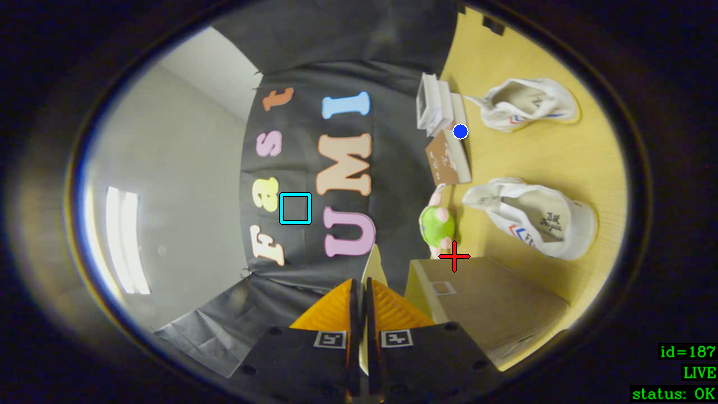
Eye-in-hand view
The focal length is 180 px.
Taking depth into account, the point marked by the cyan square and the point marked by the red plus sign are 91.8 cm apart.
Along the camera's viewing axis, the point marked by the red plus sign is 51.9 cm out.
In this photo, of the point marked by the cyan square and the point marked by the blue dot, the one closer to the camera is the point marked by the blue dot.
